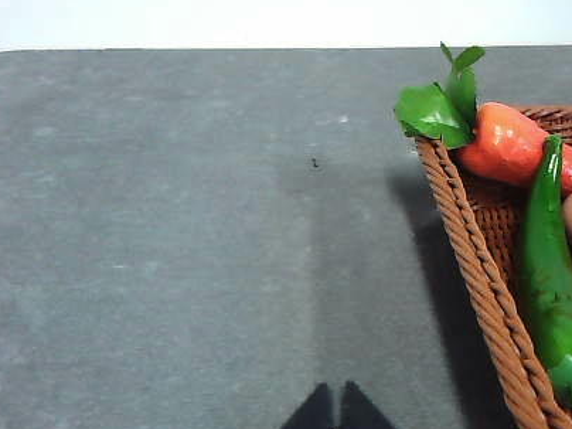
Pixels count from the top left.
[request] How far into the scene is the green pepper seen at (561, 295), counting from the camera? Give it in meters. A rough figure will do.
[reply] Roughly 0.27 m from the viewpoint.
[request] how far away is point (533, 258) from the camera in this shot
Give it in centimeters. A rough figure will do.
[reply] 30 cm, roughly.
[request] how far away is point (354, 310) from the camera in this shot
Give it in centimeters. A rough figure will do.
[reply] Approximately 33 cm.
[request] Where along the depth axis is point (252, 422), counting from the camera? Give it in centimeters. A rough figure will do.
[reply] About 27 cm from the camera.
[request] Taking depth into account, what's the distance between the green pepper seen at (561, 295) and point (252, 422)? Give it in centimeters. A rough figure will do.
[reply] Somewhere around 14 cm.
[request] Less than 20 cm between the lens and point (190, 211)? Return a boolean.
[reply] false
